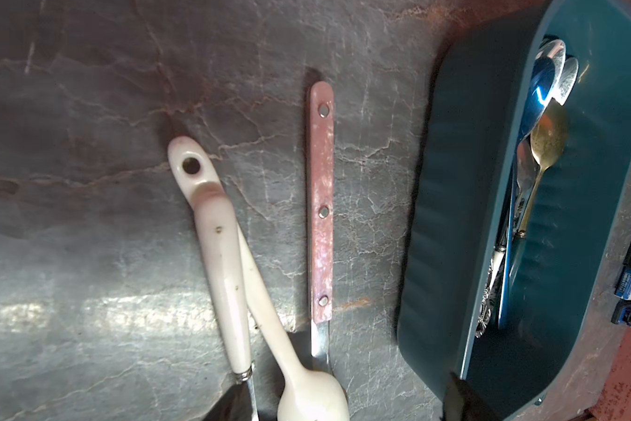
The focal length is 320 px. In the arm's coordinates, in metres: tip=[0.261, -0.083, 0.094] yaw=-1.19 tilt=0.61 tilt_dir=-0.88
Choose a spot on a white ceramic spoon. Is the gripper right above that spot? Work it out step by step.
White ceramic spoon: pixel (314, 413)
Going straight down, the gripper lands at: (266, 292)
Error right in the image ≈ 0.015 m
Error up in the image ≈ -0.064 m
Image right, in the arm's axes = (cos(yaw), sin(yaw)) = (cos(-1.19), sin(-1.19)) = (0.372, -0.928)
Image up, in the arm's axes = (-sin(yaw), cos(yaw)) = (0.928, 0.372)
Move = error right × image right + error up × image up = 0.015 × (0.372, -0.928) + (-0.064) × (0.928, 0.372) = (-0.054, -0.038) m
New position = tip + move = (0.261, -0.083) + (-0.054, -0.038) = (0.207, -0.121) m
Distance to move = √((-0.054)² + (-0.038)²) = 0.066 m
Lined up (within 0.02 m)? 0.066 ≥ 0.02, so no
